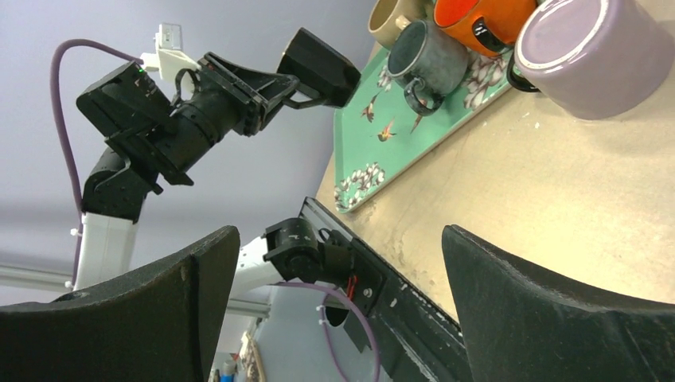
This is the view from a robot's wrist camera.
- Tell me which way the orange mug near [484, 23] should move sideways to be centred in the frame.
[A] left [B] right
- A
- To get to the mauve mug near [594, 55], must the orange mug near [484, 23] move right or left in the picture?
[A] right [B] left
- A
